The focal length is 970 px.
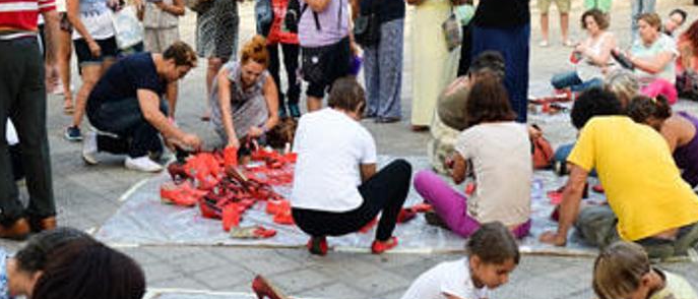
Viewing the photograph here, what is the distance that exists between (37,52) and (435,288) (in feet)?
8.73

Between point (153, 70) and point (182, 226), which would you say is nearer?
point (182, 226)

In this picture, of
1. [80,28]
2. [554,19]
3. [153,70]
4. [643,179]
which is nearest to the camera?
[643,179]

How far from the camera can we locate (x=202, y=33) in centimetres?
833

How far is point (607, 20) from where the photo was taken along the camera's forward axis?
29.2 feet

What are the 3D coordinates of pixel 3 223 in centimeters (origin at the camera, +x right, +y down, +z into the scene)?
(-192, 41, 525)

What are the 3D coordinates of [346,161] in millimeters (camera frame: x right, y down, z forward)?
(-12, 59, 4836)

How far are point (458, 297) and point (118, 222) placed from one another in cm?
273

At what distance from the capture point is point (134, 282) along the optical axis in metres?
2.09

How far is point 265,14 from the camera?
811 cm

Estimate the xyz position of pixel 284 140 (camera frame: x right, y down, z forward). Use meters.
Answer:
(-0.47, -0.06, 7.08)

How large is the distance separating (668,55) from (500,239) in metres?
5.47

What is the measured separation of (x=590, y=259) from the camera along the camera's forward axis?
4.90m

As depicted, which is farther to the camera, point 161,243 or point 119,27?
point 119,27

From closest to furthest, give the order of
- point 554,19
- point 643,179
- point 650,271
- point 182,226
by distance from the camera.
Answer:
1. point 650,271
2. point 643,179
3. point 182,226
4. point 554,19

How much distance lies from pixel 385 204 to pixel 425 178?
0.40 m

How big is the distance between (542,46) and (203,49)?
18.4 ft

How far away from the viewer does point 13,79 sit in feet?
16.4

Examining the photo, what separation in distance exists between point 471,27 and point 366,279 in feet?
12.9

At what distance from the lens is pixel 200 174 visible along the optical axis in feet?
20.1

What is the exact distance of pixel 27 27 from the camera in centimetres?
500

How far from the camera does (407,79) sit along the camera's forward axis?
33.8ft
